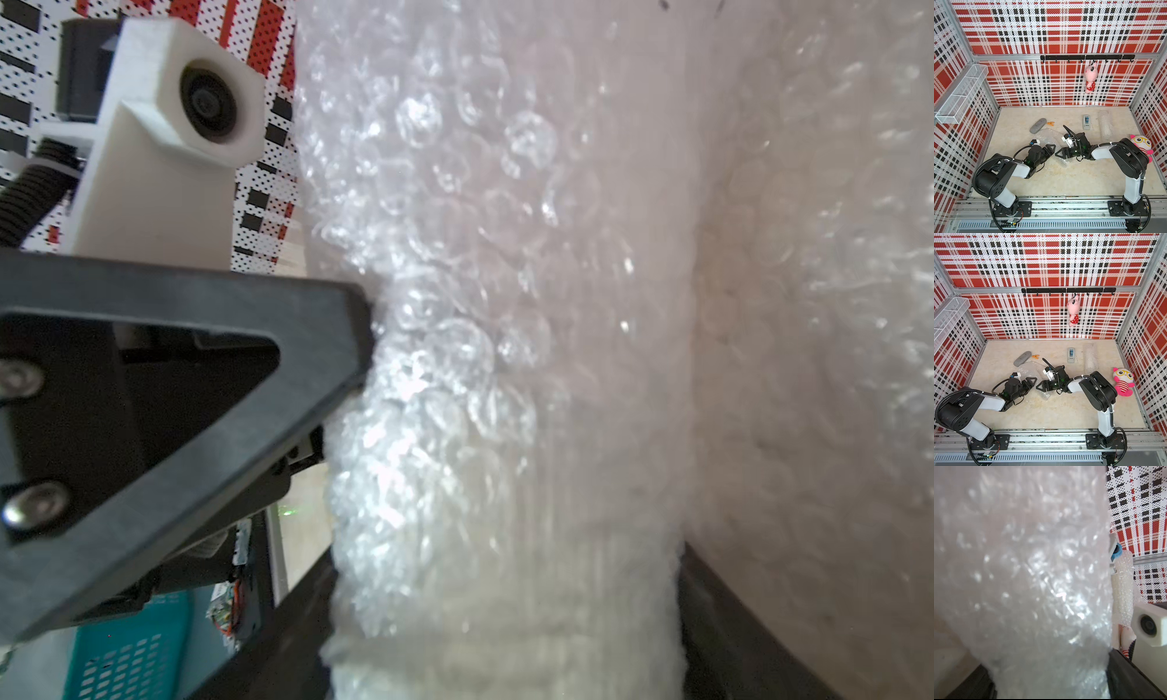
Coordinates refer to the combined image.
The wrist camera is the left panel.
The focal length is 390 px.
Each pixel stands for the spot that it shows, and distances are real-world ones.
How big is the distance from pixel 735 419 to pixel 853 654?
1.71 inches

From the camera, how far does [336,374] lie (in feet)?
0.242

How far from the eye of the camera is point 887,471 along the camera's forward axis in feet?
0.218

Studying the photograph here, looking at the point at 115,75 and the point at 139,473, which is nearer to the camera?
the point at 139,473

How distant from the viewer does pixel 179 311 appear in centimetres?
8.1

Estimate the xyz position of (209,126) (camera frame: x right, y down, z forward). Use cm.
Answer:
(-8.2, -6.7, 13.3)

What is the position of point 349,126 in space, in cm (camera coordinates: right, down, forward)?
(-1.9, -3.5, 6.6)

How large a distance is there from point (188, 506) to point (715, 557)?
11.2cm

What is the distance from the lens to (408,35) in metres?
0.061

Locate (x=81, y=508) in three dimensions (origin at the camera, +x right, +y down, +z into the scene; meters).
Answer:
(-0.073, 0.028, 0.082)

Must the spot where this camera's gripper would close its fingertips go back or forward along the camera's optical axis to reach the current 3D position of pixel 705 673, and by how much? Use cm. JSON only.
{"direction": "back", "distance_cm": 2.4}

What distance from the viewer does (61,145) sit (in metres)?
0.120

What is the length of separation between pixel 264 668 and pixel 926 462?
0.385ft

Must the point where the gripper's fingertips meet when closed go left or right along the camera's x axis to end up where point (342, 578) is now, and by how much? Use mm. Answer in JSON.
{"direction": "left", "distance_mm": 32}

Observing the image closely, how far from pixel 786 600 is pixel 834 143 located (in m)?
0.091

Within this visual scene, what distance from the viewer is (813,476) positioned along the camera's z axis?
0.246 feet

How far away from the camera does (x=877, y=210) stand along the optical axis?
2.79 inches

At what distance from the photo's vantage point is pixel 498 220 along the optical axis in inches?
2.35

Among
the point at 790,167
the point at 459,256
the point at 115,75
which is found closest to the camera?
the point at 459,256

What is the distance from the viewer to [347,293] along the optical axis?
0.231 ft

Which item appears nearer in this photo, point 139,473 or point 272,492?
point 139,473

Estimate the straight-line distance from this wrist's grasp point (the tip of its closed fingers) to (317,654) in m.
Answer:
0.041

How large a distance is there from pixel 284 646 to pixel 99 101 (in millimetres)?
147

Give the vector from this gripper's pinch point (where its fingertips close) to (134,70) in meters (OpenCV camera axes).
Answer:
(-0.104, -0.124, 0.024)

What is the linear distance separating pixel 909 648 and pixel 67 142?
223mm

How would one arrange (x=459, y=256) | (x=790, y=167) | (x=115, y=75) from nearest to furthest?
(x=459, y=256), (x=790, y=167), (x=115, y=75)
